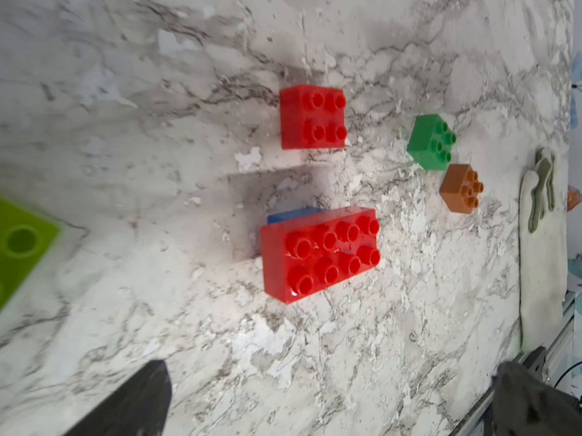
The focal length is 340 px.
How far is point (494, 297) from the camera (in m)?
0.409
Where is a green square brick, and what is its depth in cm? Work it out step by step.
Location: (433, 138)
Edges: (411, 135), (451, 148)
Span in pixels = sqrt((451 - 411)^2 + (148 - 135)^2) = 42 px
Physical span: about 3.5 cm
Distance = focal length * physical span / span in pixels = 340 * 3.5 / 42 = 28.3 cm
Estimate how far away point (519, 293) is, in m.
0.470
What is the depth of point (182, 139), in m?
0.156
